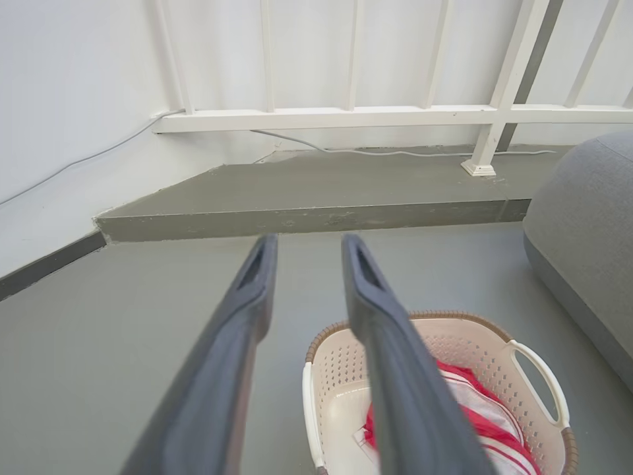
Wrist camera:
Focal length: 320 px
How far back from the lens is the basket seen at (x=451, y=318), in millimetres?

About 479 millimetres

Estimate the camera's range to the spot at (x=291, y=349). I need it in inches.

About 22.4 inches

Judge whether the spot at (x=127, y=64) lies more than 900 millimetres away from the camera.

No

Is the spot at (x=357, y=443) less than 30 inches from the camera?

Yes

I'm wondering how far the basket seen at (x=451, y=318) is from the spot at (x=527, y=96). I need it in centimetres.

About 84.6 centimetres

